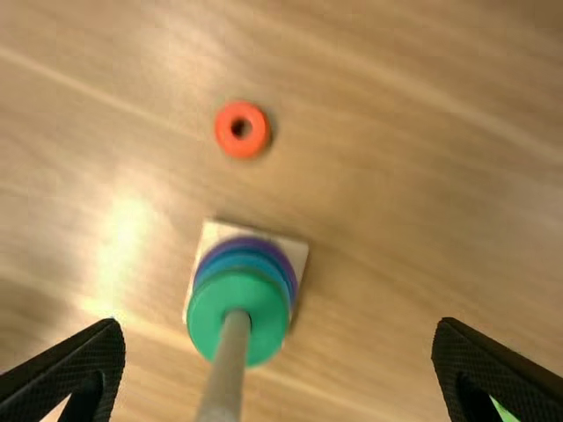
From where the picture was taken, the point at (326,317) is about 292 millimetres away.
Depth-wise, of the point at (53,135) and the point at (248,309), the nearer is the point at (248,309).
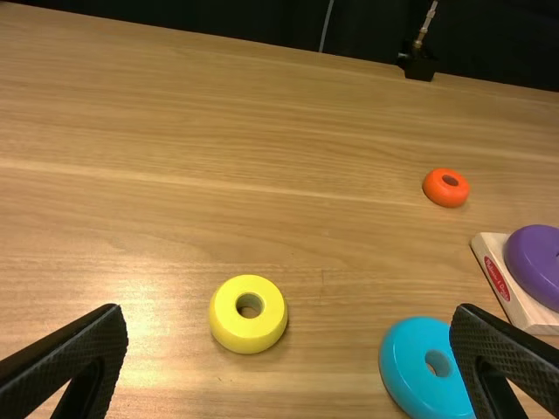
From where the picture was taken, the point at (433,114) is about 475 millimetres away.
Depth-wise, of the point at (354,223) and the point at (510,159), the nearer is the point at (354,223).
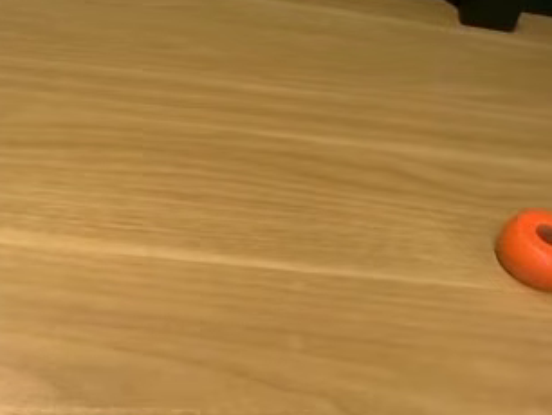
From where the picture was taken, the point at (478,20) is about 593 millimetres away.
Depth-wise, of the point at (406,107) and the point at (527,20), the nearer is the point at (406,107).
